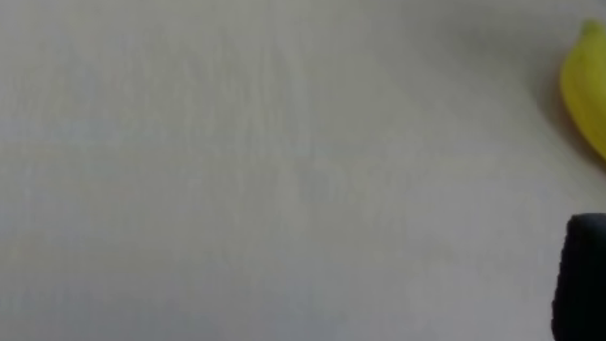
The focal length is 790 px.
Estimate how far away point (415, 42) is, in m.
0.420
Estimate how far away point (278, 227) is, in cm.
36.1
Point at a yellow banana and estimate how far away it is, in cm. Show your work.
Position in the image: (589, 79)
Opposite edges: (590, 20), (590, 143)
Apparent size = 143 - 20 = 123 px
Physical size ≈ 6.4 cm
Depth = focal length · physical size / apparent size = 790 · 6.4 / 123 = 41.1 cm
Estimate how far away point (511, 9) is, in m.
0.435
